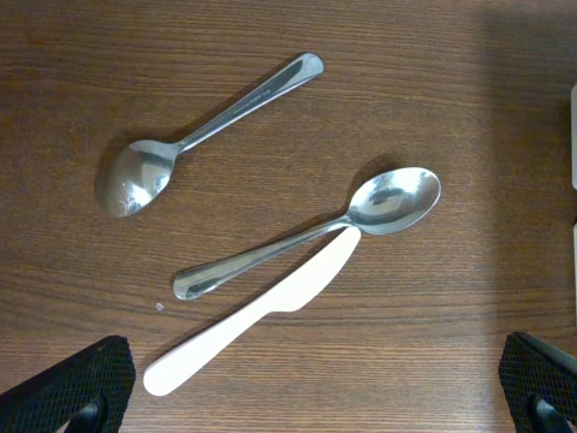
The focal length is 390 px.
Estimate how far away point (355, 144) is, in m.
0.286
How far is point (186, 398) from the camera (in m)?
0.262
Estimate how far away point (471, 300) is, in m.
0.278
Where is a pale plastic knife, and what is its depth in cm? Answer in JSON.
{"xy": [180, 362], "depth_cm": 26.3}
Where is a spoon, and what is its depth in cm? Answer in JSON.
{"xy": [394, 199], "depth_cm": 27.8}
